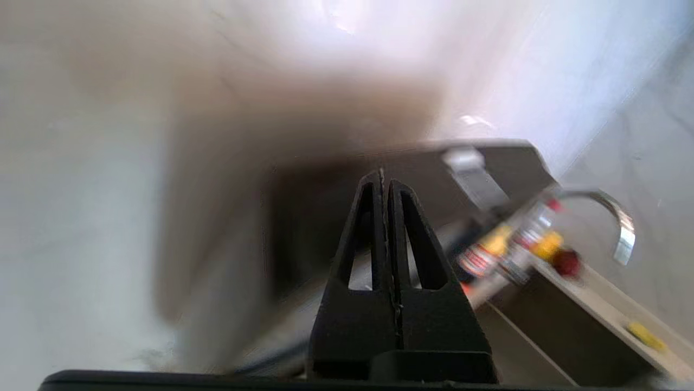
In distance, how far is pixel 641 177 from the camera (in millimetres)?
792

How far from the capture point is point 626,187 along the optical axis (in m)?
0.816

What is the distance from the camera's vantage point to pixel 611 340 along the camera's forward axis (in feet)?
2.787

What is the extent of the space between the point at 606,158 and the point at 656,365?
1.594ft

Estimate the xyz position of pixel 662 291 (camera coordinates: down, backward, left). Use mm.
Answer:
(217, -833, -751)

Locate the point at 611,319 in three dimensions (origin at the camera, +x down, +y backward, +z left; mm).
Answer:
(289, -850, -642)

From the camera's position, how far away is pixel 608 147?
2.673 ft

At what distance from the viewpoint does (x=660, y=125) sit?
747 millimetres

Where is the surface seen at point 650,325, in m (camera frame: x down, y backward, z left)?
(0.307, -0.859, -0.745)

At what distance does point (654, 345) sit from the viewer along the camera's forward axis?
827 millimetres

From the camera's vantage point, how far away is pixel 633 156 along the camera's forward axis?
791 millimetres

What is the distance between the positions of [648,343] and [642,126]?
0.507 meters

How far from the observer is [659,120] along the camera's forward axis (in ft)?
2.452

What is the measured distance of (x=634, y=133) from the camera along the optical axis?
0.780 meters
